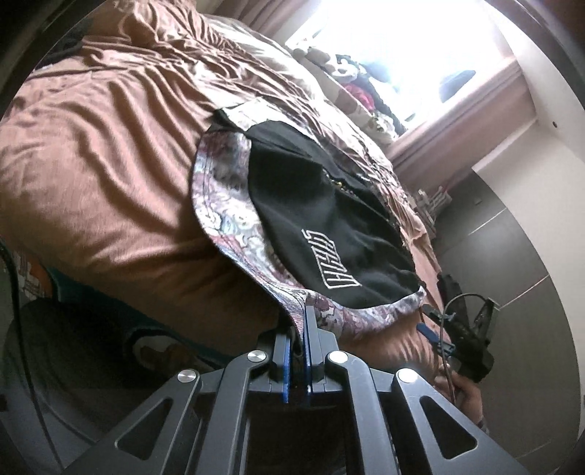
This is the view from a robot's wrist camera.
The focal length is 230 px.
i need the depth for pixel <437, 296>
Answer in meters. Return JSON.
=> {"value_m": 0.605}
For pixel <253, 282> and pixel <271, 193>, which is farther from the camera? Return JSON.
=> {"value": "pixel <271, 193>"}
is the camera less than 0.7 m away from pixel <484, 236>
Return JSON.
=> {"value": false}
Ranking pixel <416, 211> and pixel <241, 317> by distance from the camera, which comes out farther? Return JSON.
=> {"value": "pixel <416, 211>"}
Tell me how far into the scene pixel <365, 89> sits, measured from the camera. Answer in meters. Return JSON.
=> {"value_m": 1.440}
